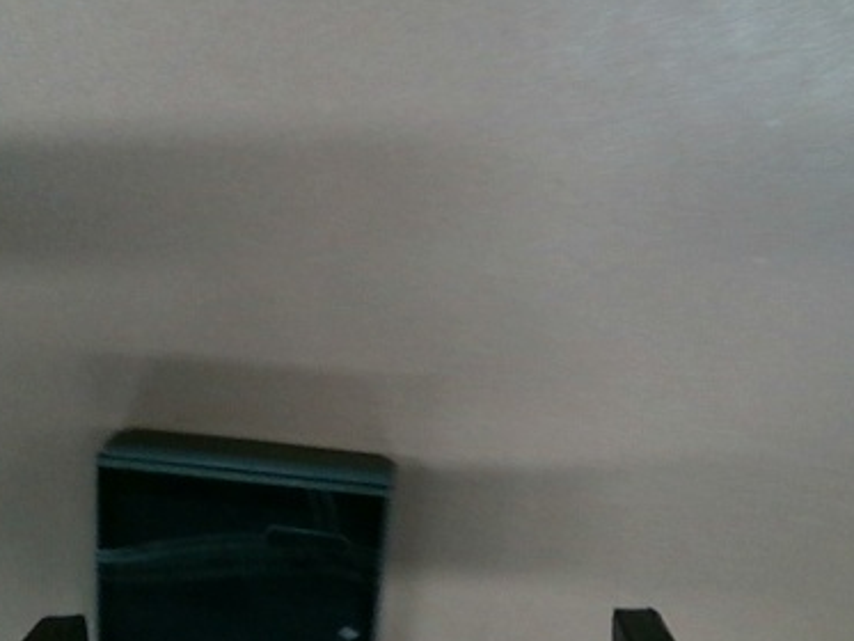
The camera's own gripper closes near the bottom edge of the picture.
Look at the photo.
Lateral offset, tool tip to the black phone? Answer in mm.
=> left: 29 mm
If we only count the gripper's forward direction, how far is the black phone from the fingertips? Answer in mm.
=> roughly 45 mm
